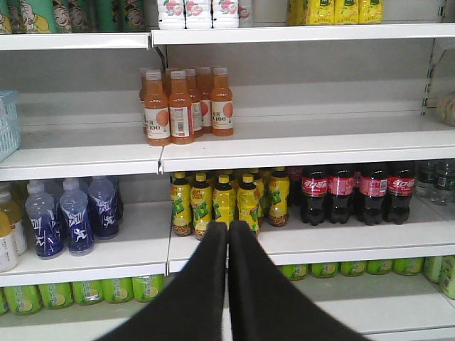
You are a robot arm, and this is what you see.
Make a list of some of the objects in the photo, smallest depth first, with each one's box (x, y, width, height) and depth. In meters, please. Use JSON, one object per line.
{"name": "green can", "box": [20, 0, 37, 33], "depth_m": 0.767}
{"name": "orange sauce bottle", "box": [144, 70, 27, 76], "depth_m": 0.932}
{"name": "orange sauce bottle", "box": [169, 71, 26, 73], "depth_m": 0.942}
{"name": "blue bottle", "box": [25, 180, 39, 79], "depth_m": 0.949}
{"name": "blue bottle", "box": [60, 178, 35, 78], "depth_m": 0.962}
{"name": "orange sauce bottle", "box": [184, 68, 19, 70], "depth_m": 0.994}
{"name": "orange sauce bottle", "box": [211, 67, 23, 69], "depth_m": 1.017}
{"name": "dark cola bottle", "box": [383, 161, 33, 63], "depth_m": 1.068}
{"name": "dark cola bottle", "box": [301, 166, 27, 60], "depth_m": 1.073}
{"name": "green can", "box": [4, 285, 38, 30], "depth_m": 1.112}
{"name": "green can", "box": [38, 283, 35, 26], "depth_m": 1.134}
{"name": "green can", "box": [72, 280, 32, 25], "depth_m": 1.149}
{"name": "green can", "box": [132, 274, 32, 28], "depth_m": 1.156}
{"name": "green can", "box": [102, 278, 32, 25], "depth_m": 1.157}
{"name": "green can", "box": [280, 264, 29, 17], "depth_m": 1.244}
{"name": "green can", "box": [394, 257, 30, 19], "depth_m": 1.246}
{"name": "green can", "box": [367, 259, 27, 16], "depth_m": 1.256}

